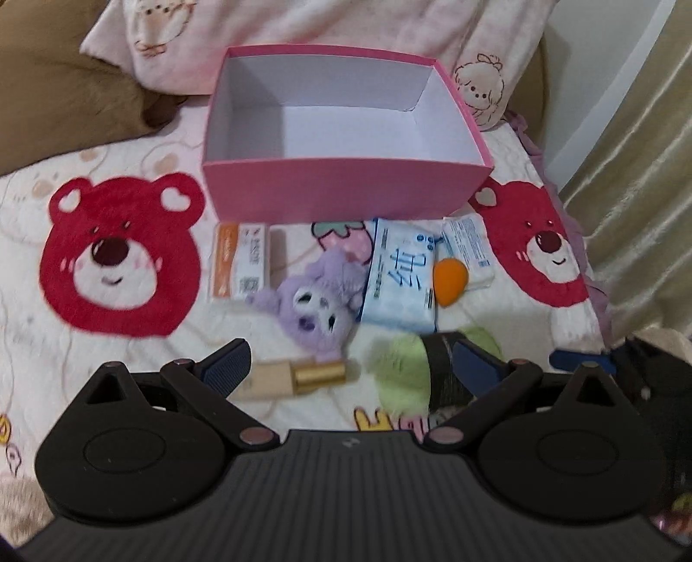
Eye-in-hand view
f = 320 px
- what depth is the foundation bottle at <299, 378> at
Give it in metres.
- Estimated at 0.262 m.
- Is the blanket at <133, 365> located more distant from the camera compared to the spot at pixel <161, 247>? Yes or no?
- No.
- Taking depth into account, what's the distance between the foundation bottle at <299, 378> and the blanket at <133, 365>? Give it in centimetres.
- I'd say 16.1 cm.
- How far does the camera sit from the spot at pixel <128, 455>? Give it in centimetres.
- The spot at pixel <128, 455> sits about 4.5 cm away.
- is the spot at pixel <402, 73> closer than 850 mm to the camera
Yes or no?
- Yes.
